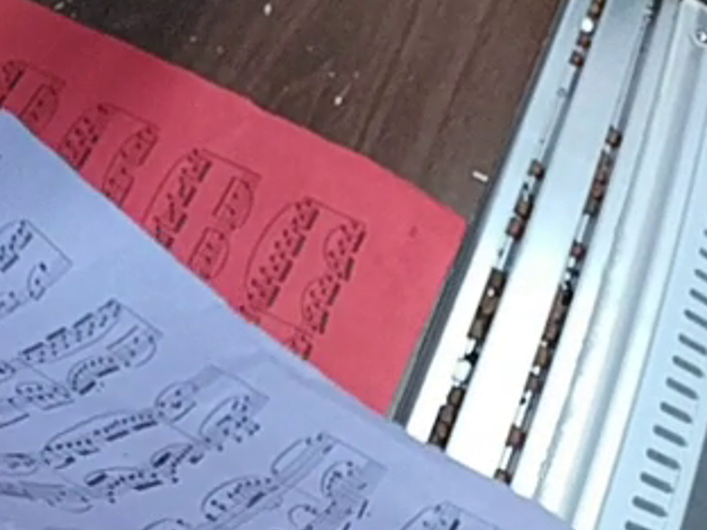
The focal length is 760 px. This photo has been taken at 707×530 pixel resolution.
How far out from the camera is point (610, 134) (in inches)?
13.61

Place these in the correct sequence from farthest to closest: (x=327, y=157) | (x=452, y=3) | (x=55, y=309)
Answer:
(x=452, y=3)
(x=327, y=157)
(x=55, y=309)

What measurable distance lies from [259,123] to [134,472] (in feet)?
0.51

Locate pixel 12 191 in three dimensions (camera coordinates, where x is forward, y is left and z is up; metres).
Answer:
(0.273, 0.131, 0.030)

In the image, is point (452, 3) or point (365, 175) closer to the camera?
point (365, 175)

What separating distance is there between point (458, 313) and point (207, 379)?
0.11 m

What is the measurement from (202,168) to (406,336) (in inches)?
4.10

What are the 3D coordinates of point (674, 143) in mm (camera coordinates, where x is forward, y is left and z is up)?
(347, -155, 62)

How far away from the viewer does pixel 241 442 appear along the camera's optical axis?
229mm

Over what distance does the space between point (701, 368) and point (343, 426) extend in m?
0.17

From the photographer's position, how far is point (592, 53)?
1.175 ft

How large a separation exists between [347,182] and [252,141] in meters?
0.04

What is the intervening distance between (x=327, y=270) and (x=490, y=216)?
0.07 meters

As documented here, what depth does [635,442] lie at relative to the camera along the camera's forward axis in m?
0.29

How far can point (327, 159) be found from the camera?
1.011 feet

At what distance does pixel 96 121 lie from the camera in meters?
0.30

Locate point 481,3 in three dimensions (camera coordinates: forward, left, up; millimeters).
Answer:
(353, -59, 128)

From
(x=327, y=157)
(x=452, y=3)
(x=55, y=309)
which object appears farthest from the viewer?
(x=452, y=3)

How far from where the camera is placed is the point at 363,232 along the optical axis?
0.986ft

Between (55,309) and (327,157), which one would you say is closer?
(55,309)

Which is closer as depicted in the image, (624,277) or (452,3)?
(624,277)

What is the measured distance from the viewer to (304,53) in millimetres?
324

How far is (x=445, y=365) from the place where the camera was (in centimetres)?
29.3
